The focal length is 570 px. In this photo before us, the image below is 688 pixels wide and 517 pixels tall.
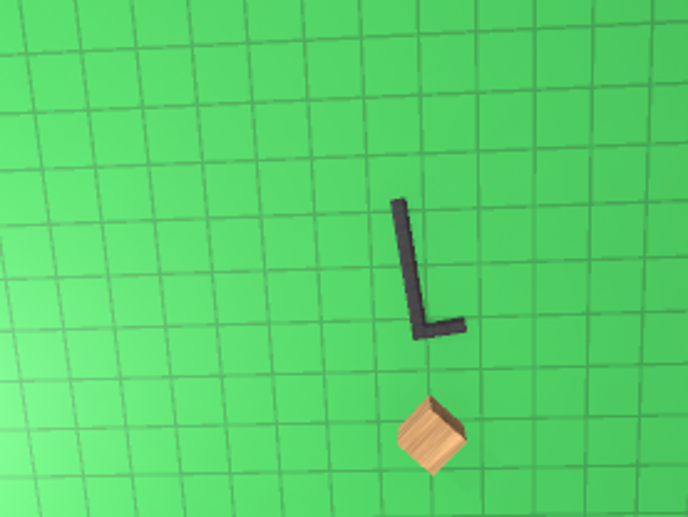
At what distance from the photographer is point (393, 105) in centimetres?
21.2

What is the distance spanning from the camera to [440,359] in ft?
0.70

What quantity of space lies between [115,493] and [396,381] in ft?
0.41

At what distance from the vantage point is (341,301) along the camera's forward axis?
21.9cm

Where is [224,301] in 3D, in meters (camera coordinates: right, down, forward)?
(-0.045, 0.017, 0.225)

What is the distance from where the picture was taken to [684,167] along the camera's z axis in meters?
0.20

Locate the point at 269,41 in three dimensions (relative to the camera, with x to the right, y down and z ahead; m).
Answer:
(-0.025, -0.076, 0.217)

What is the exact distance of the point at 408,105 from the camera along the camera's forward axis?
21.1 cm

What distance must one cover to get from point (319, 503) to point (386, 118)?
0.497 feet

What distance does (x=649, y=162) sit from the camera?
0.20m

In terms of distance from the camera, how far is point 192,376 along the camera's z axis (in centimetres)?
22.8

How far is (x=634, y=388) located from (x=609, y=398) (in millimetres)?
10

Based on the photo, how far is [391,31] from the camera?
0.692 feet
